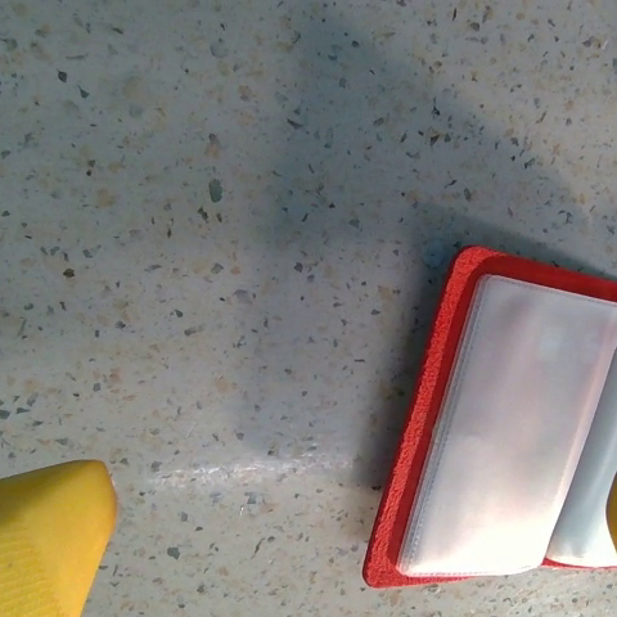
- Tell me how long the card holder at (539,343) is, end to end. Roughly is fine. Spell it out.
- Ten centimetres
